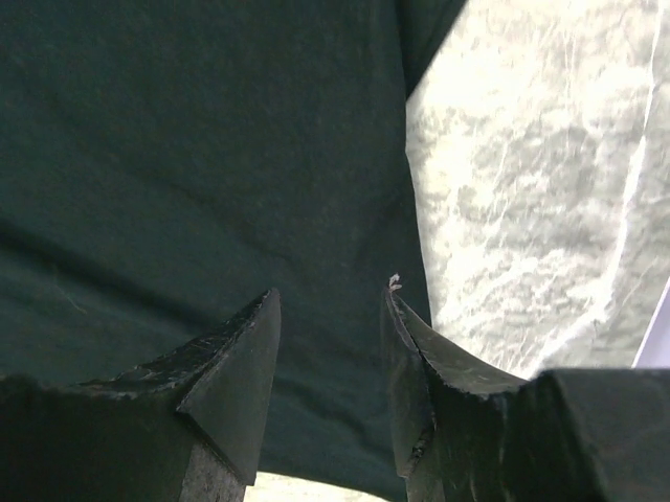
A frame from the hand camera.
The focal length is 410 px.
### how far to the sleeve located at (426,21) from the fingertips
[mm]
Approximately 135 millimeters.

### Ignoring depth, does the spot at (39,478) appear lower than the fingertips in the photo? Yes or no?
Yes.

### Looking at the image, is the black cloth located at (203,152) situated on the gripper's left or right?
Left.

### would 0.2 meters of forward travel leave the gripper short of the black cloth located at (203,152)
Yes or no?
No.

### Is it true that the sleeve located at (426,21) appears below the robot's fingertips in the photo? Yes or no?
No.

